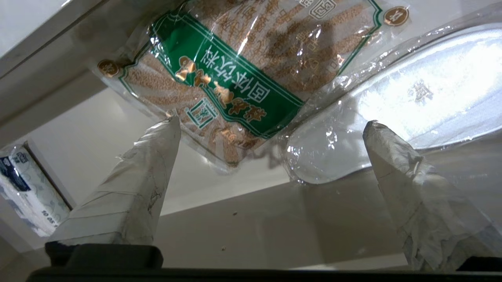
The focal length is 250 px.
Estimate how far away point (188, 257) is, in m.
0.329
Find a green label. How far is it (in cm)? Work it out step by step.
Pixel: (253, 102)
Edges: (152, 25), (284, 126)
Apparent size = sqrt((284 - 152)^2 + (126 - 25)^2) = 166 px
True size ≈ 17.5 cm
Depth = focal length * true size / apparent size = 250 * 17.5 / 166 = 26.4 cm
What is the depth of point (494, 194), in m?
0.215
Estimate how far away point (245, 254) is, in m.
0.291
